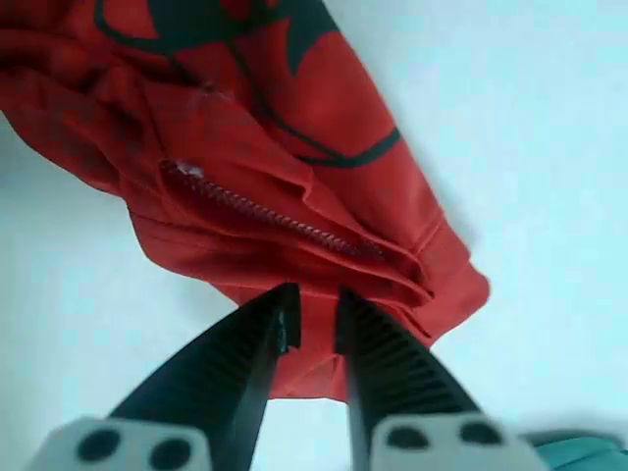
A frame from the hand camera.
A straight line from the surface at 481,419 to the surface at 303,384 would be 13 centimetres long.
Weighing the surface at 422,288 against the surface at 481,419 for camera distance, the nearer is the surface at 481,419.
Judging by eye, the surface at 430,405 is 9 centimetres from the camera.
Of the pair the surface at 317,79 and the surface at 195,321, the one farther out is the surface at 195,321.
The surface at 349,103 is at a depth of 15 centimetres.
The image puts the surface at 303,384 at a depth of 20 centimetres.
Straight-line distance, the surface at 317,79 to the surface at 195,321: 11 centimetres.
